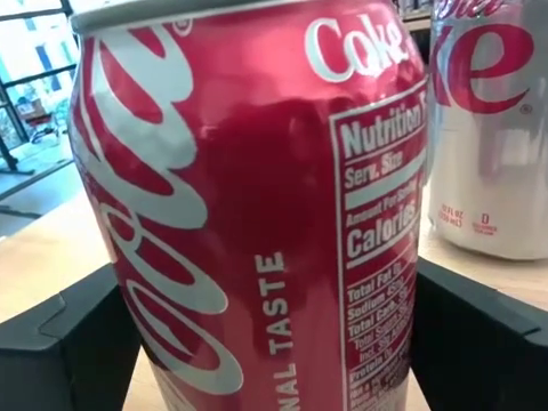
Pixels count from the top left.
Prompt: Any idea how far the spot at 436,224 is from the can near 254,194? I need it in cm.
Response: Around 17 cm, point to point.

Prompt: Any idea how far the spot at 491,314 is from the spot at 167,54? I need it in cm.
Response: Around 7 cm, point to point.

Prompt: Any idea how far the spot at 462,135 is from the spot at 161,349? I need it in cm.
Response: Around 15 cm, point to point.

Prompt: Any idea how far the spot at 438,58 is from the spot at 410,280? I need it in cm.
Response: Around 12 cm, point to point.

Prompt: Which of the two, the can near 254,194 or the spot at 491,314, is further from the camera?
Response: The spot at 491,314 is further.

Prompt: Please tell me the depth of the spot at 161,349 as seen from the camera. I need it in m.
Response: The spot at 161,349 sits about 0.06 m away.

